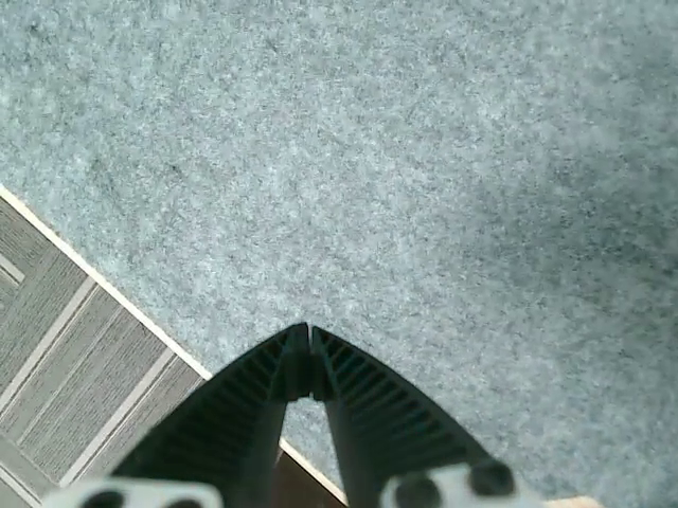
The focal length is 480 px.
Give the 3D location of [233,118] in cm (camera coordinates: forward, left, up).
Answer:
(24.7, 5.4, 7.1)

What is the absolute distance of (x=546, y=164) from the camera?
226mm

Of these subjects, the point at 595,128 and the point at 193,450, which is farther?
the point at 595,128

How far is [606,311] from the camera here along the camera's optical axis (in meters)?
0.231

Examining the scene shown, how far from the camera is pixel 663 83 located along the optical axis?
0.698ft

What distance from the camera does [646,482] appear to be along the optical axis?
0.777 ft

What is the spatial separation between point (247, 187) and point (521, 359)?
0.165m

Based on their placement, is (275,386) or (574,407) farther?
(574,407)

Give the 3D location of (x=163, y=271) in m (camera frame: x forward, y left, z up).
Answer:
(0.266, 0.097, -0.009)

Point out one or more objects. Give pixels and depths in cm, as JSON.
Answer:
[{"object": "floor", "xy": [63, 360], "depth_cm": 105.4}]

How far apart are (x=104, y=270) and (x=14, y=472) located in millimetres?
1187

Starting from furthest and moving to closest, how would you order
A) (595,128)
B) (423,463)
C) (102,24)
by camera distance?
(102,24), (595,128), (423,463)

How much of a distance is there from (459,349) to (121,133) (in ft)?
0.696

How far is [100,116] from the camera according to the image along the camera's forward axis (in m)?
0.259

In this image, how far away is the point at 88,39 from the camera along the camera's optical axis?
254 mm

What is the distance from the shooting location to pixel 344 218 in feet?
0.804

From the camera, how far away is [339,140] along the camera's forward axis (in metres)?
0.240

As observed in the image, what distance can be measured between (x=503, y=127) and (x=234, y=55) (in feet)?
0.452
